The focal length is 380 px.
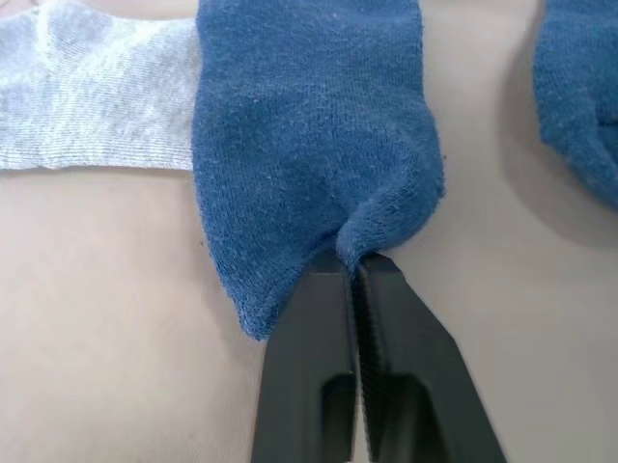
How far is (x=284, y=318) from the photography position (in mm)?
67

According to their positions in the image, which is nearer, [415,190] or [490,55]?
[415,190]

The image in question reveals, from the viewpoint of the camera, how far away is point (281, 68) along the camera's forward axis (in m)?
0.118

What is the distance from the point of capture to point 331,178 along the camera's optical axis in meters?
0.102

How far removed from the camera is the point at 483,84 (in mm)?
130

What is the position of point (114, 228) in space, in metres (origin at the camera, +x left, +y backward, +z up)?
(0.061, -0.119, 0.002)

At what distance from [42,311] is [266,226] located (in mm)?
74

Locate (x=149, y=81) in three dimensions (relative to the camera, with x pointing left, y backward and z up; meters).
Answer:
(0.057, -0.134, 0.054)

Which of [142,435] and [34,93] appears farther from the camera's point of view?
[34,93]

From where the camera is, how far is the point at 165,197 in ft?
0.398

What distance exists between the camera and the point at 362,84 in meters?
0.113

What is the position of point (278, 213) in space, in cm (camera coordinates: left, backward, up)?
(0.8, -10.1, 0.5)

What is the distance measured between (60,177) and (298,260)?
9.0cm

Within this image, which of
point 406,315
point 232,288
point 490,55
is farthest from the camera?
point 490,55

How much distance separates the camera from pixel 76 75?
0.460 ft

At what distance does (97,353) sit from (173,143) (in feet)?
0.221

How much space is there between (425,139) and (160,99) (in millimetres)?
90

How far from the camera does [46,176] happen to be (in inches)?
5.04

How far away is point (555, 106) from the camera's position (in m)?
0.109

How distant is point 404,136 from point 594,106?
59mm

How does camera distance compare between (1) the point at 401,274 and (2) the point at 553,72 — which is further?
(2) the point at 553,72

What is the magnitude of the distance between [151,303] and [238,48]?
85mm

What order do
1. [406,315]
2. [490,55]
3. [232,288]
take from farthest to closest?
1. [490,55]
2. [232,288]
3. [406,315]
